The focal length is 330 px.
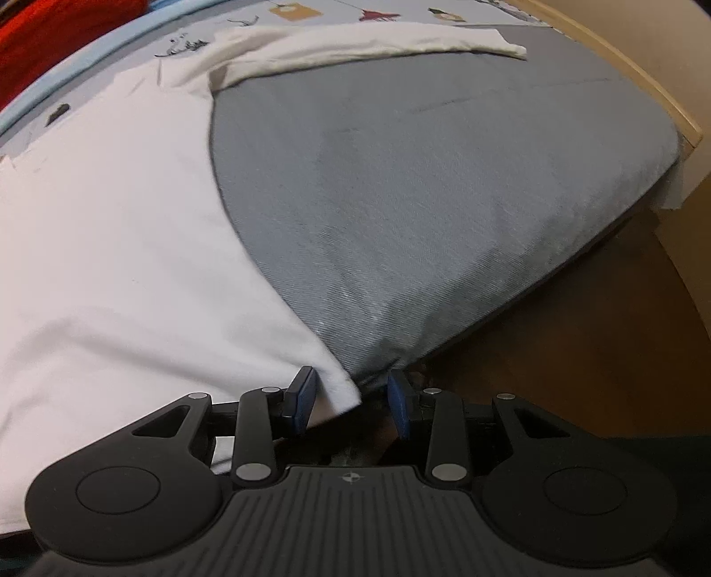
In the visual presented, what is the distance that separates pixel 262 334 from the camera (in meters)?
0.178

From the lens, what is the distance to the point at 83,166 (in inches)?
10.03

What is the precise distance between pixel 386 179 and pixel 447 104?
5.24 inches

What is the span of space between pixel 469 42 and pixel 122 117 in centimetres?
46.5

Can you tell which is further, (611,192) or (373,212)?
(611,192)

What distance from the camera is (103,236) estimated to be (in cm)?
21.1

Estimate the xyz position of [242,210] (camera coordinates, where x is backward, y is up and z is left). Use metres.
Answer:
(-0.219, 0.062, 0.077)

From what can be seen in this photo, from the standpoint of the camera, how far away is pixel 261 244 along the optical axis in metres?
0.206

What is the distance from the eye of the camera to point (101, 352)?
6.82 inches

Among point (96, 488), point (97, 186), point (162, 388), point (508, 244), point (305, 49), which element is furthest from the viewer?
point (305, 49)

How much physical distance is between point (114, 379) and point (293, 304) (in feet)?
0.420

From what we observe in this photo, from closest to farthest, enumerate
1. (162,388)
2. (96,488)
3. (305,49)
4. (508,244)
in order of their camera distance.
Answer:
(96,488) → (162,388) → (508,244) → (305,49)

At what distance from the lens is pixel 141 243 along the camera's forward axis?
0.206 metres

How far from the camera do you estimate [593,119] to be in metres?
0.297

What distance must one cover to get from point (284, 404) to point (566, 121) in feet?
1.327

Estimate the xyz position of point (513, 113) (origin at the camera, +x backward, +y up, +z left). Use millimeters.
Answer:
(-281, 195, -169)

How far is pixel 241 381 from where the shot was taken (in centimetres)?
16.8

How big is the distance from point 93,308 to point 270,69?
0.306 m

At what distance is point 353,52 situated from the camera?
1.046 feet

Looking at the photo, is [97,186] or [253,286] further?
[97,186]

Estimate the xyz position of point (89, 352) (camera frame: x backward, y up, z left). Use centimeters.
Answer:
(-17.3, -3.6, 17.9)

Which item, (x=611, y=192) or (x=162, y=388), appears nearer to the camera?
(x=162, y=388)

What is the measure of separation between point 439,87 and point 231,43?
266mm
